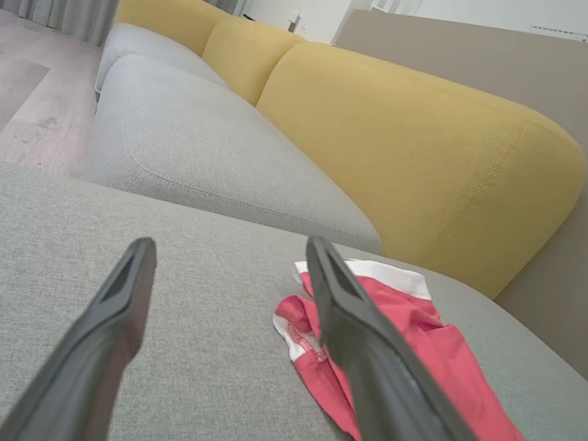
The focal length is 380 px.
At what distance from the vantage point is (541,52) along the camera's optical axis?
1061 millimetres

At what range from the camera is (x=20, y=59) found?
171.3 cm

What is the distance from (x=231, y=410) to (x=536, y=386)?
1.256 ft

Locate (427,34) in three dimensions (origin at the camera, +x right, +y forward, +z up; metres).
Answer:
(0.457, 1.400, 0.643)

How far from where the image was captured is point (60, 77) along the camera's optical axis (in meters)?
1.79

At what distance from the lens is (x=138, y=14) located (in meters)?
2.32

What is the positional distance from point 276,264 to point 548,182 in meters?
0.67

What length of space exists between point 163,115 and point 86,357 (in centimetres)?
74.1

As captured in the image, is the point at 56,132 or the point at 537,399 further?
the point at 56,132

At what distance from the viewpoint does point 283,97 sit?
1.45 metres

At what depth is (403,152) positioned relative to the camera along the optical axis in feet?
2.97

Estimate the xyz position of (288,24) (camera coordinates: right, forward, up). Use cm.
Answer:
(-3.2, 230.8, 117.6)

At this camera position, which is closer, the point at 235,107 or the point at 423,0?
the point at 235,107

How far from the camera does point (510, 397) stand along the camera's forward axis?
37.6 cm

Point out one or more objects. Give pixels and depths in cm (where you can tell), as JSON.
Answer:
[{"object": "garment", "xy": [415, 343]}, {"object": "yellow backrest", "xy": [392, 131], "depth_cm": 95.2}]

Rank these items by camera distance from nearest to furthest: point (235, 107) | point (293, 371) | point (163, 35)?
point (293, 371), point (235, 107), point (163, 35)

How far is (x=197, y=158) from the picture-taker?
2.051 ft

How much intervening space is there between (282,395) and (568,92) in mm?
1077
